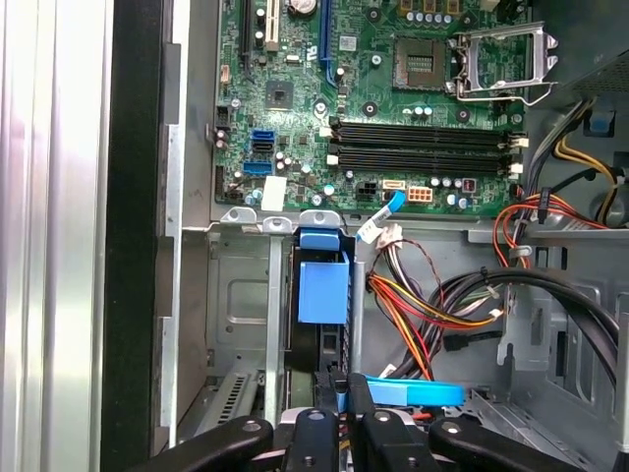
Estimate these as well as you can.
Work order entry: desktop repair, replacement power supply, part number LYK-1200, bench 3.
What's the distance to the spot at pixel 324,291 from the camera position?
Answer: The depth of the spot at pixel 324,291 is 16.5 cm.
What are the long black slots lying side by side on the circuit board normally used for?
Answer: They normally hold memory modules (RAM).
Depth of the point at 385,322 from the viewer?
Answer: In this image, the depth of the point at 385,322 is roughly 32.0 cm.
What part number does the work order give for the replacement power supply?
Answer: The part number given is LYK-1200.
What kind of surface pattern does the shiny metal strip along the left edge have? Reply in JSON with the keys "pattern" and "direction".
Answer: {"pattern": "long straight ridges", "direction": "vertical"}
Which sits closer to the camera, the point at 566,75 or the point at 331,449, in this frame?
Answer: Measured from the camera, the closer of the point at 566,75 and the point at 331,449 is the point at 331,449.
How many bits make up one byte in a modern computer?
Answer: Eight bits
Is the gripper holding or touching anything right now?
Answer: Its black fingertips are close together beside some blue plastic, but it isn't clear whether they are gripping or touching anything.
